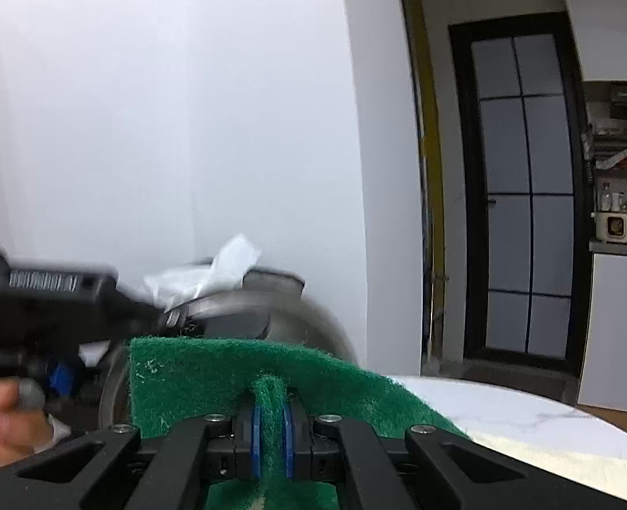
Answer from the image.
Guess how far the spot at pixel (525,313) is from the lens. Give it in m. Depth: 2.102 m.
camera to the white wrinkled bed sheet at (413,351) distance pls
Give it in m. I don't see any white wrinkled bed sheet in this image.
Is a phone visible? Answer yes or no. No.
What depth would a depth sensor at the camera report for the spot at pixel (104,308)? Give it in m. About 0.155 m.
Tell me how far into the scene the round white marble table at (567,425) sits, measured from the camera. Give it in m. I'd estimate 0.357 m.
